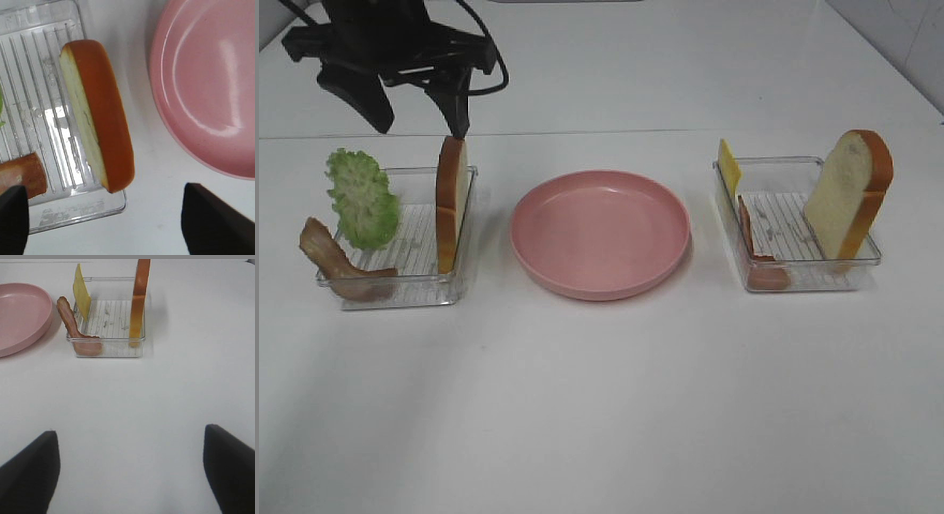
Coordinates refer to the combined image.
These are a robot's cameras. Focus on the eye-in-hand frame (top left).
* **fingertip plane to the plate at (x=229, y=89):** 0.180 meters
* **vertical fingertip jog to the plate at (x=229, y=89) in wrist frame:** Up by 0.006 meters
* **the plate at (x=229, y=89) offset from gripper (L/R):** Right by 0.126 meters
